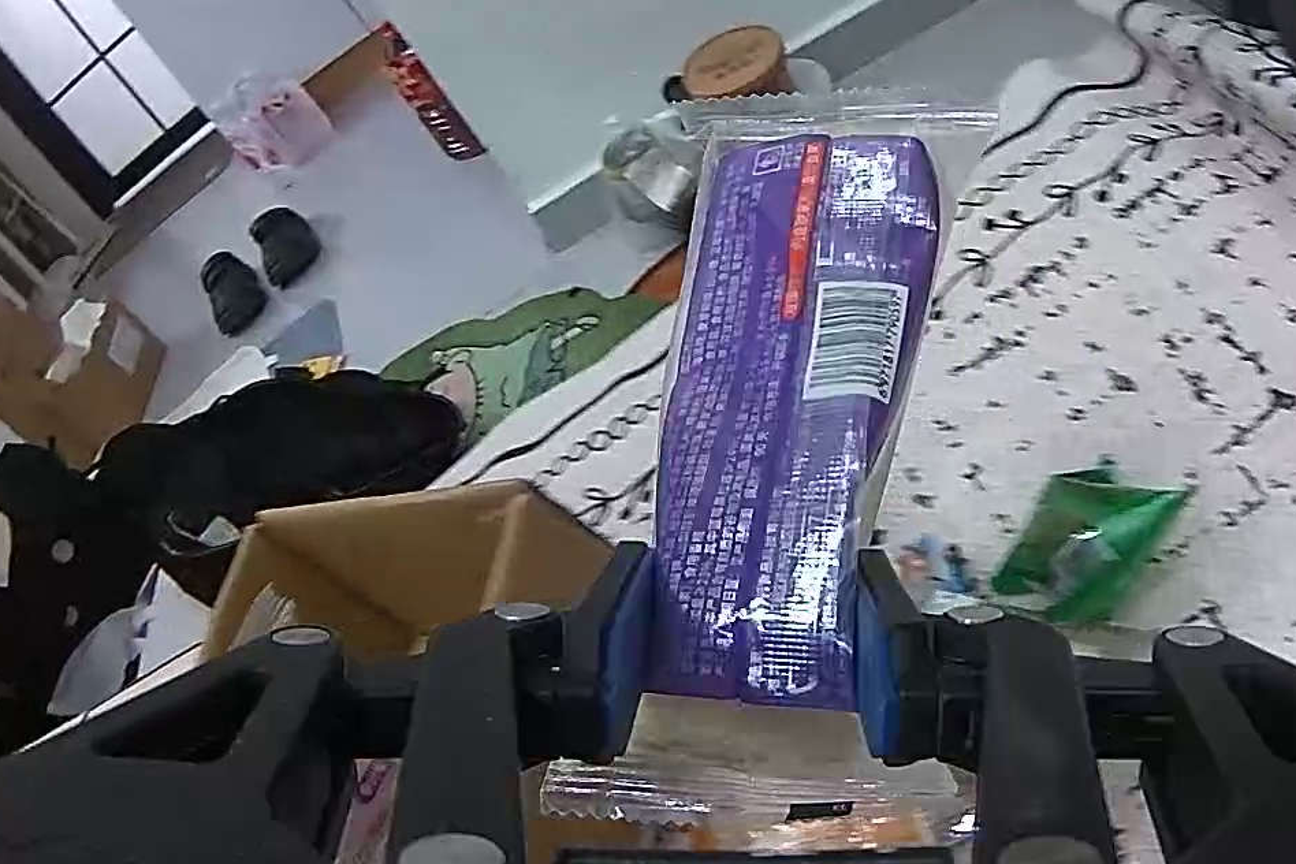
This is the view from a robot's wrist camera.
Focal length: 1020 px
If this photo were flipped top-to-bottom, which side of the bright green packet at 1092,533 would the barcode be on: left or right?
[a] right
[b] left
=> [b] left
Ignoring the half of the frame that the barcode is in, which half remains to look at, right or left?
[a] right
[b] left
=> [b] left
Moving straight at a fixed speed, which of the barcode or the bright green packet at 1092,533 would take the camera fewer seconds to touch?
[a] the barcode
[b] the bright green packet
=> [a] the barcode
